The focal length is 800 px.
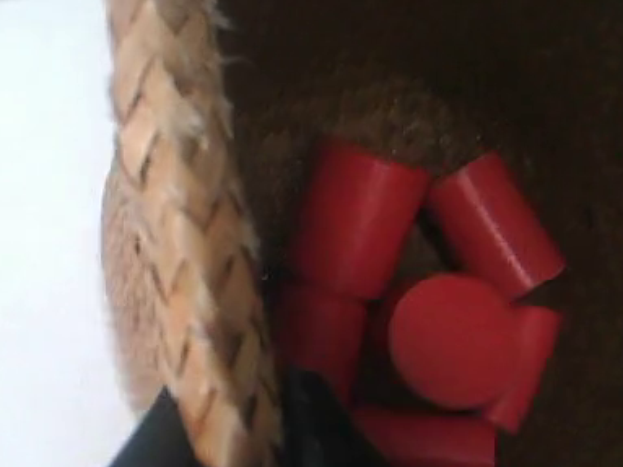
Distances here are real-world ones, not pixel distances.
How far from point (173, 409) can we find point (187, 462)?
1.1cm

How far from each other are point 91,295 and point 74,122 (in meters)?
0.147

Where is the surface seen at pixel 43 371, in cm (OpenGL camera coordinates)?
(-12.7, -6.5, -37.0)

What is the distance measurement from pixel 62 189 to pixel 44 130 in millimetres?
57

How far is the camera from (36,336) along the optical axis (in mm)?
384

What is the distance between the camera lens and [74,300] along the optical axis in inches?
15.79

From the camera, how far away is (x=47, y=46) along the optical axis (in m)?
0.561

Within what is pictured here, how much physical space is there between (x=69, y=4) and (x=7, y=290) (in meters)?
0.295

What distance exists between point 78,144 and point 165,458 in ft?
1.394

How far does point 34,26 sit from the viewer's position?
579 millimetres

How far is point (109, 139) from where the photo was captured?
494 millimetres

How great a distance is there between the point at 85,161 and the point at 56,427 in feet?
0.595

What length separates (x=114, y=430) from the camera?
35.5 cm

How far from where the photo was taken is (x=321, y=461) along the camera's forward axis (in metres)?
0.091

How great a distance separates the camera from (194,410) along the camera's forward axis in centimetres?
8.7

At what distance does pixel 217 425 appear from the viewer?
0.089 meters

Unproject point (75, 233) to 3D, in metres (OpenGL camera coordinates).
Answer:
(-0.130, 0.000, -0.433)

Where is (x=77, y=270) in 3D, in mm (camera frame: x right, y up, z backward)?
(-124, -20, -415)
